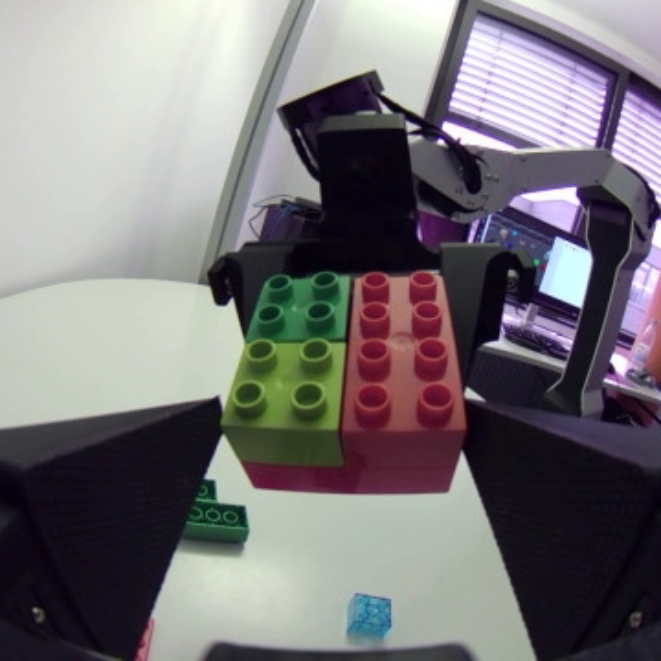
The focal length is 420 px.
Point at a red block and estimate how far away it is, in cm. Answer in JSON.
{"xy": [401, 432], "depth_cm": 9.6}
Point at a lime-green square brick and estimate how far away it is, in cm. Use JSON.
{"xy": [283, 406], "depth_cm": 10.4}
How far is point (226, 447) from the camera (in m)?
0.45
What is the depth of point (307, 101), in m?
0.23
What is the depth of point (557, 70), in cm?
199.9
